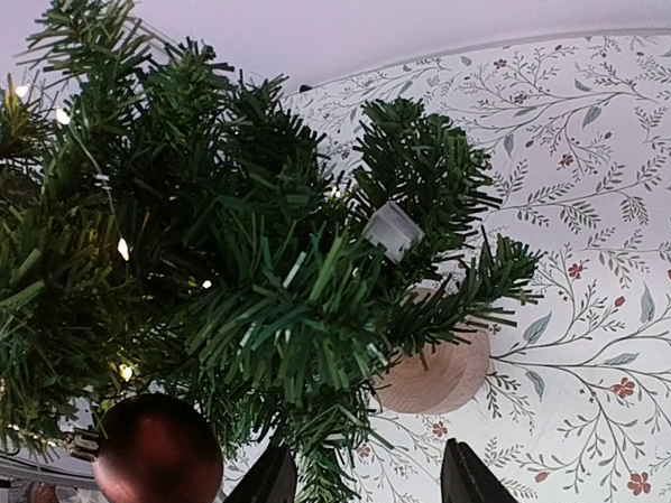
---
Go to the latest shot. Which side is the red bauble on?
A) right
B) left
B
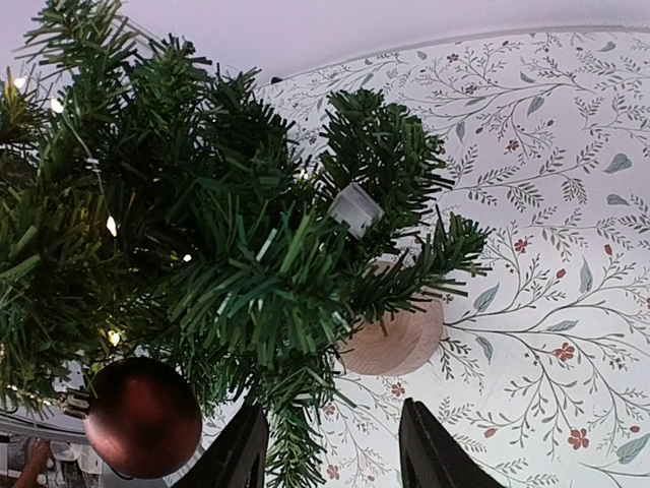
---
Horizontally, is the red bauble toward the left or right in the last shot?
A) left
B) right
A
